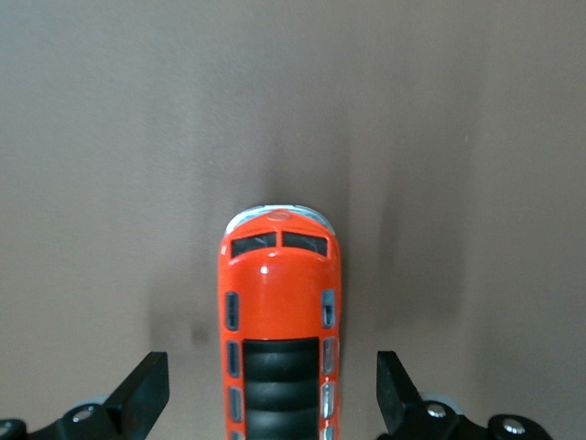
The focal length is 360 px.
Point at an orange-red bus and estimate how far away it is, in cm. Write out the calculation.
Pixel: (279, 277)
Opposite edges: (220, 322), (339, 322)
Apparent size = 339 - 220 = 119 px
Physical size ≈ 4.5 cm
Depth = focal length · physical size / apparent size = 360 · 4.5 / 119 = 13.6 cm
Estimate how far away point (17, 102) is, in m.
0.160
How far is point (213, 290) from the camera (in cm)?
17.6
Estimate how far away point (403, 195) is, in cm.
17.3
